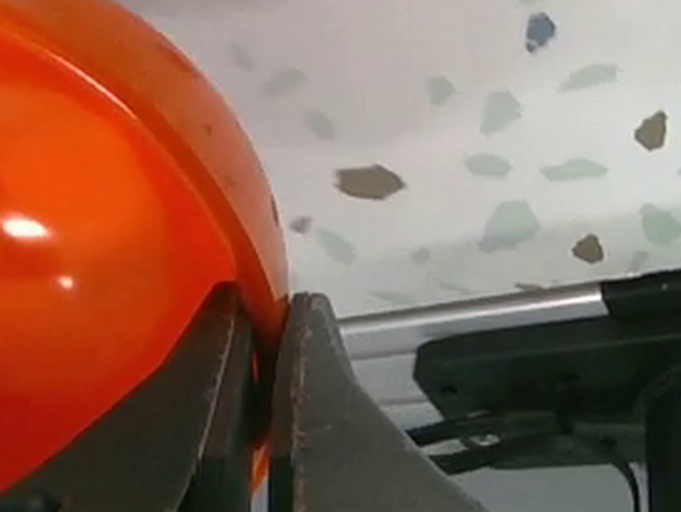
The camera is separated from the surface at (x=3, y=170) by 17 cm.
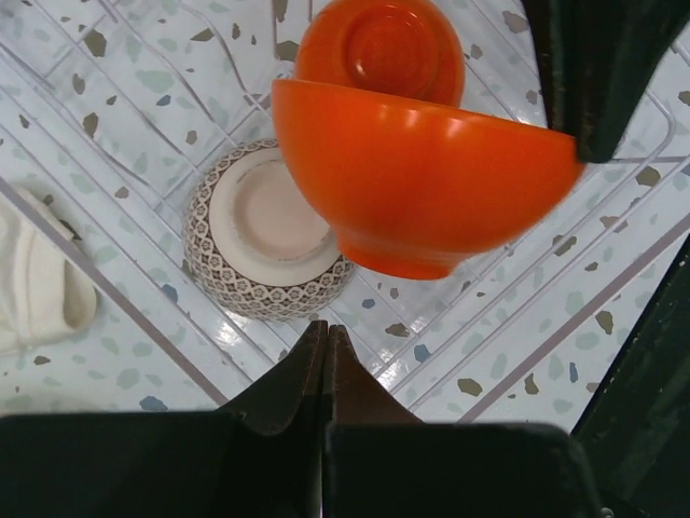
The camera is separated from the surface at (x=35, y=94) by 30 cm.
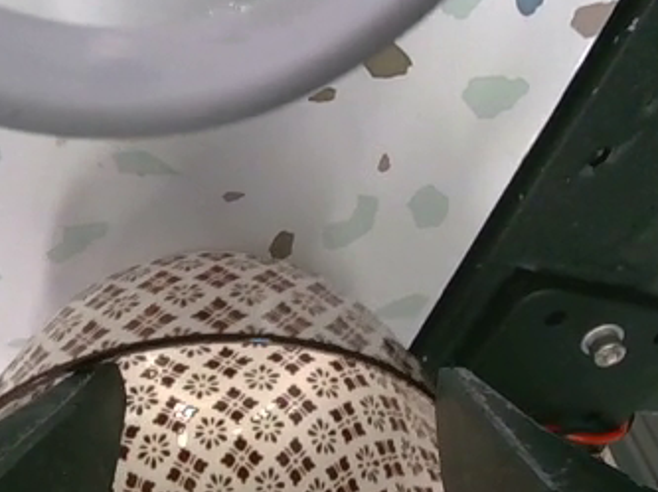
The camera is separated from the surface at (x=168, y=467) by 22 cm.
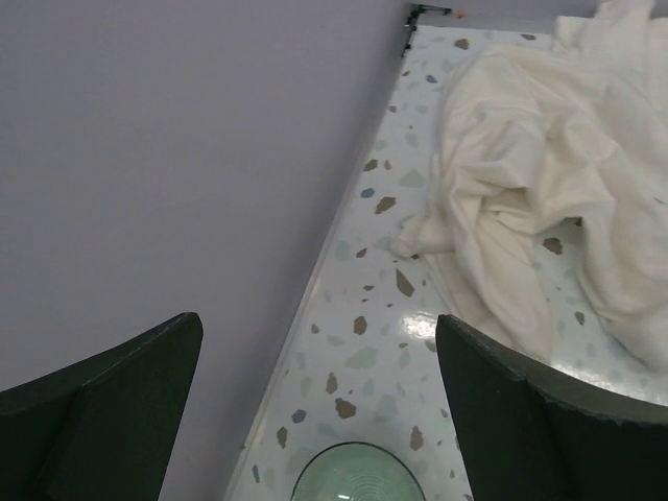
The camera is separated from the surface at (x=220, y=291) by 35 cm.
